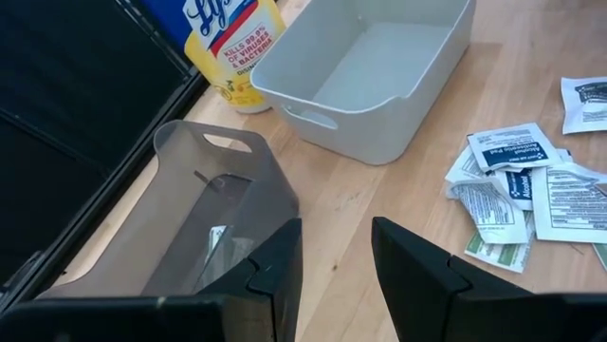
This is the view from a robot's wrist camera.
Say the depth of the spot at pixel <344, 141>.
Looks like 25.6 cm.
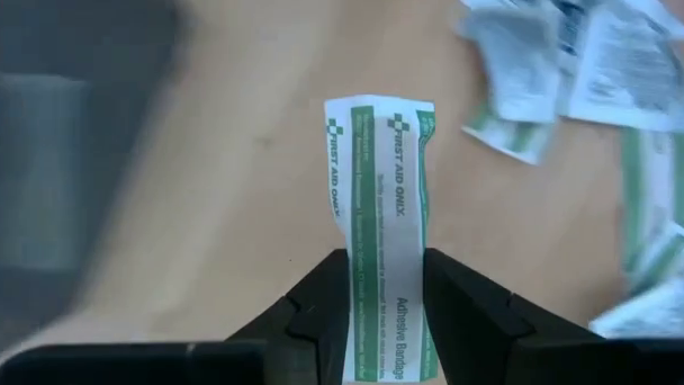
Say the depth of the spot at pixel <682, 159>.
Looks like 15.6 cm.
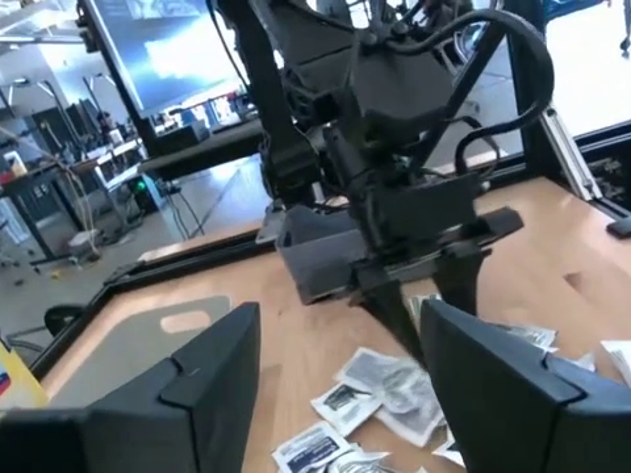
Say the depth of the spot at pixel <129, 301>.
Looks like 69.2 cm.
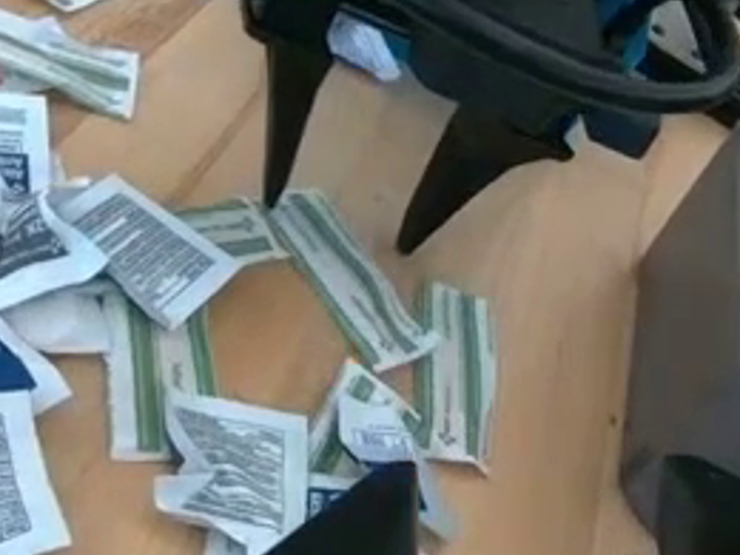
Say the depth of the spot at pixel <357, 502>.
Looks like 9.0 cm.
